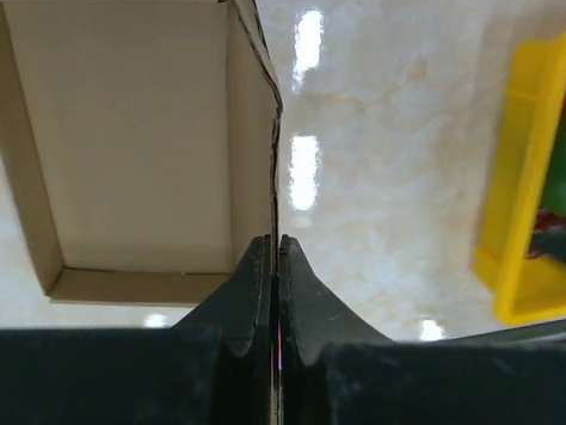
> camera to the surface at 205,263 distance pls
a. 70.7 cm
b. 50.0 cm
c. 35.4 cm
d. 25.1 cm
c. 35.4 cm
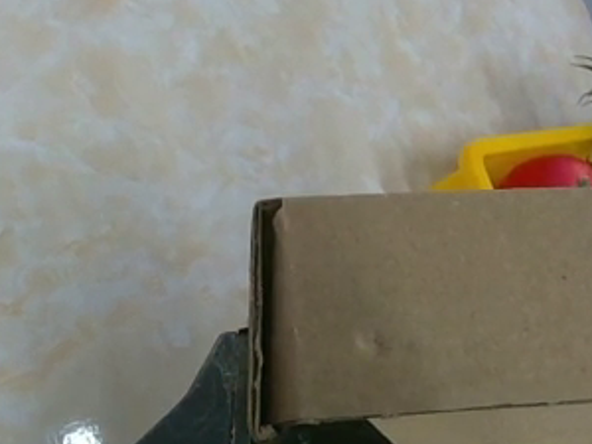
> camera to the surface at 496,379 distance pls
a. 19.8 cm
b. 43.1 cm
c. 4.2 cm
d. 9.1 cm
d. 9.1 cm
